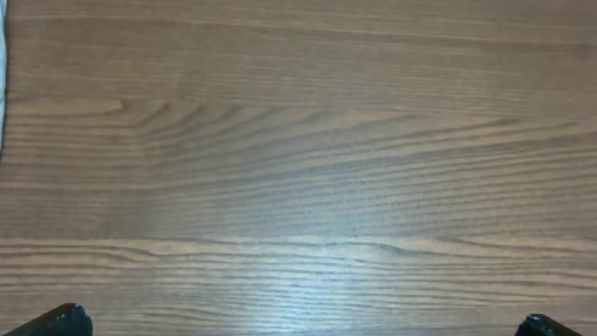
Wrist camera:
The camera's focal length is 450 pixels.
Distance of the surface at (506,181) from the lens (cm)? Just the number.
41.0
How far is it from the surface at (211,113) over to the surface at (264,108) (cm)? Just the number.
4.8
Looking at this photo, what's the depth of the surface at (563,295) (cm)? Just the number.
37.5
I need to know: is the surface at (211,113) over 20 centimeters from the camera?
Yes.
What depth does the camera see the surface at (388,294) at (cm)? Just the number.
35.5
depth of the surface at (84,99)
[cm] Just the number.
38.3
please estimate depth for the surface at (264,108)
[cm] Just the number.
40.4
